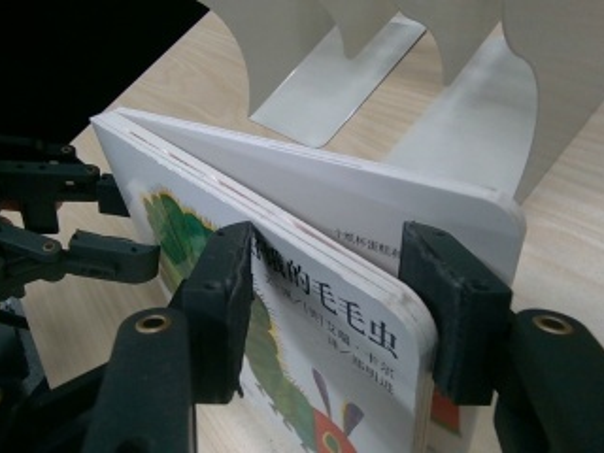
- At what distance from the camera does the spot at (312, 82) appear, in inches?
- about 13.1 inches
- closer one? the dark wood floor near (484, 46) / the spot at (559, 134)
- I can't tell, because I don't see any dark wood floor.
- Locate a book with one point.
- (325, 312)
- please estimate depth for the spot at (474, 151)
(Unit: inches)
- about 9.5 inches
